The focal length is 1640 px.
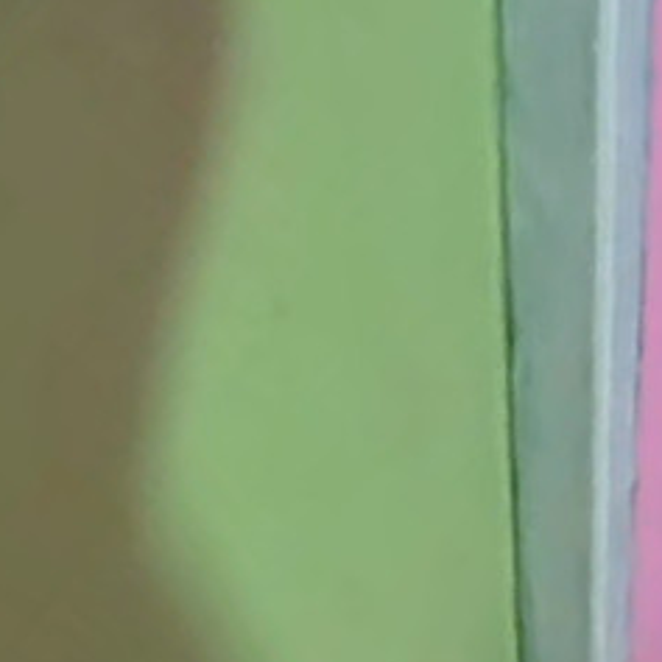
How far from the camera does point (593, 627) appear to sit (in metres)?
1.24

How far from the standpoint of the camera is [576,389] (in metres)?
1.11

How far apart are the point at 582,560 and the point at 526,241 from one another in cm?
28.6

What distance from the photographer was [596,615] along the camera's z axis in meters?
1.24

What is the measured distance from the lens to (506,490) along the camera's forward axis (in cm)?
115.7

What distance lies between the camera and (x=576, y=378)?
1102 mm

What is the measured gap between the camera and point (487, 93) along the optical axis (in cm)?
95.4

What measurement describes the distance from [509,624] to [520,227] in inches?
13.75

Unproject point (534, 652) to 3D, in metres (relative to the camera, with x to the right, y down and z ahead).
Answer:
(0.157, 0.247, 1.247)

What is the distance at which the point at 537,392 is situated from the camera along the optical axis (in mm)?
1110

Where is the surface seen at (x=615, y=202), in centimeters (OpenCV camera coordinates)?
(17.5, -7.9, 101.3)

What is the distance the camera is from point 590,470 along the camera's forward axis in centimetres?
115.5

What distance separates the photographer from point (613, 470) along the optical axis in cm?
115.3

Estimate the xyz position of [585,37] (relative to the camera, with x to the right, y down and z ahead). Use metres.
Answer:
(0.143, -0.164, 0.941)

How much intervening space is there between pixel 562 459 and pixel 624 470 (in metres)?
0.04
